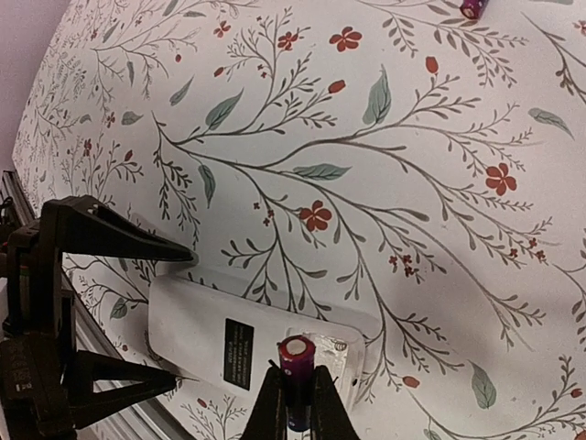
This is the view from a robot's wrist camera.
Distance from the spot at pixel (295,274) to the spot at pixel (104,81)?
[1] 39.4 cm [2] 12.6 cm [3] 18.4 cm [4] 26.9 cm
4

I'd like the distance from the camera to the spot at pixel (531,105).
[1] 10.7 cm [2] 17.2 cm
1

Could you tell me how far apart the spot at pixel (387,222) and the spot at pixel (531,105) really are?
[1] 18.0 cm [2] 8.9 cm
2

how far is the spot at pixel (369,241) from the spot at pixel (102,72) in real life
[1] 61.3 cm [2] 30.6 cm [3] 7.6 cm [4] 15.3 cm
2

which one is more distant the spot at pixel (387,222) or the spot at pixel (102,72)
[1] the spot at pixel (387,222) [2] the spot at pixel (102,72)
2

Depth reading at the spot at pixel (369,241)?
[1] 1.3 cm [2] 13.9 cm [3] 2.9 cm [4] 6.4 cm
2

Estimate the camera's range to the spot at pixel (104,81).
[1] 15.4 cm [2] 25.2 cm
2

